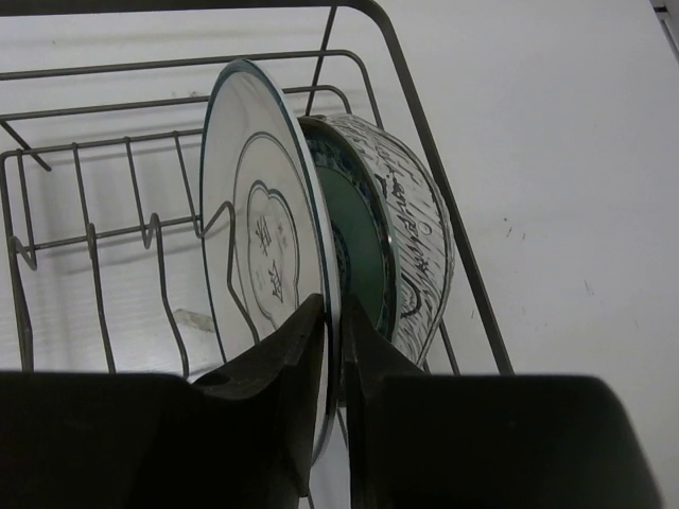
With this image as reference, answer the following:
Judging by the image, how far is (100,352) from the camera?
0.831 feet

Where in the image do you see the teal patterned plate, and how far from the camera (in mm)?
(367, 248), 172 mm

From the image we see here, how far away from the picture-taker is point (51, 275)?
25.8cm

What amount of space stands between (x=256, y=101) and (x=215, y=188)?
0.073 meters

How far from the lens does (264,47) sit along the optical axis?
33.8 cm

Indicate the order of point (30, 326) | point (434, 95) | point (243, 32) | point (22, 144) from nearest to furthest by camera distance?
1. point (30, 326)
2. point (22, 144)
3. point (243, 32)
4. point (434, 95)

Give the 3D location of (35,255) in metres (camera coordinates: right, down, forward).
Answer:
(-0.197, 0.002, 0.259)

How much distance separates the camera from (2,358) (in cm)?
24.1

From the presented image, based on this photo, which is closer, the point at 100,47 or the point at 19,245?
the point at 19,245

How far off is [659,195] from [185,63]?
0.440 metres

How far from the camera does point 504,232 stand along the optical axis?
1.152 ft

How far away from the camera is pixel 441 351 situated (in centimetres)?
30.7

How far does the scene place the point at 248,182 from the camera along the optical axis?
200 mm

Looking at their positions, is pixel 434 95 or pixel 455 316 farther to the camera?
pixel 434 95

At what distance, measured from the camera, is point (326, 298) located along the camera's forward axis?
0.130 m

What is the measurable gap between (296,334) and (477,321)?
0.808 ft

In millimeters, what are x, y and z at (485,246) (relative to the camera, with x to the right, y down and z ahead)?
(112, -4, 343)

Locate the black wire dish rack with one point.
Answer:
(425, 128)

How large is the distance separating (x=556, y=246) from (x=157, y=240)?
1.050 feet
